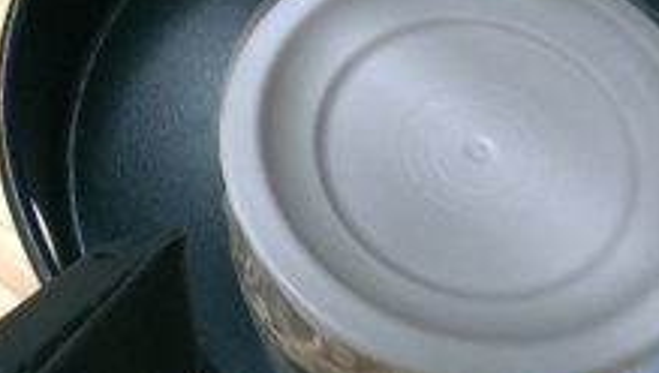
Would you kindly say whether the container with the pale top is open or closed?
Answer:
It's closed.
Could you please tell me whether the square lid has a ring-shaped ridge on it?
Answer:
Yes, but the lid is round.
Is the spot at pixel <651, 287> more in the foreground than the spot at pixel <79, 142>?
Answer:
Yes
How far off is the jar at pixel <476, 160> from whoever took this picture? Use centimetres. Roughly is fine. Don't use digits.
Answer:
Ten centimetres
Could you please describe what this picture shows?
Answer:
A container with a round, pale grey lid sits in a dark, round-sided pan, with a black gripper part at the lower left and a light wooden-looking surface just visible at the left edge.
